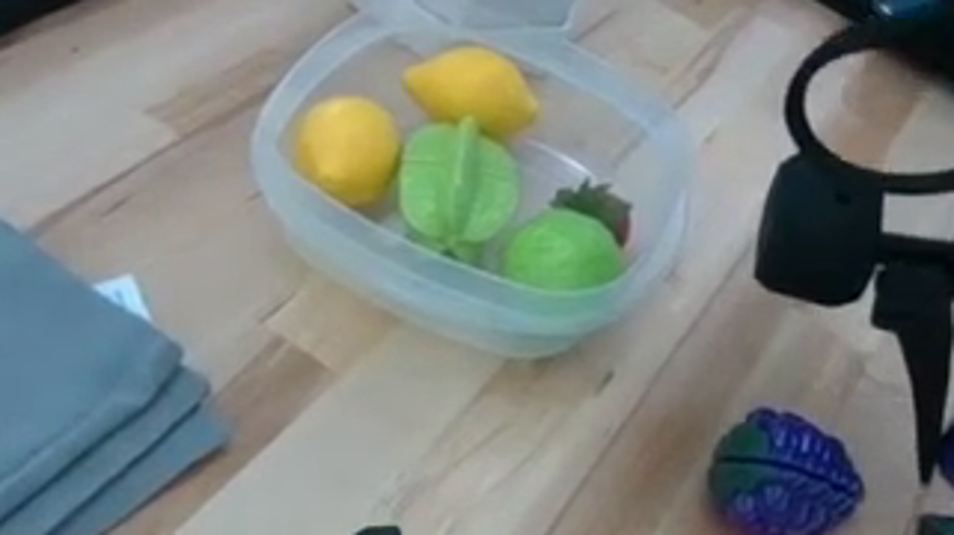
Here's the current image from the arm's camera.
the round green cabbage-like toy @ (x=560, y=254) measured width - 0.046 m
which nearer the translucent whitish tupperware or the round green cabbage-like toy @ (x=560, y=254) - the round green cabbage-like toy
